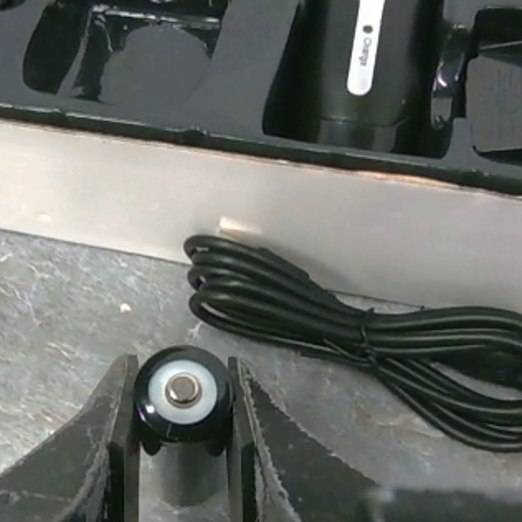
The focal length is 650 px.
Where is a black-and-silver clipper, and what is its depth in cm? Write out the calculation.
Pixel: (367, 71)
Opposite edges: (314, 9), (429, 21)
Size in the image = √((429 − 314)² + (21 − 9)²) = 116 px
Actual size ≈ 3.3 cm
Distance from the camera = focal length × actual size / size in the image = 650 × 3.3 / 116 = 18.5 cm
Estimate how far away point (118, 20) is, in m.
0.208
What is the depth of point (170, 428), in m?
0.113
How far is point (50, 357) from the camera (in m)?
0.192
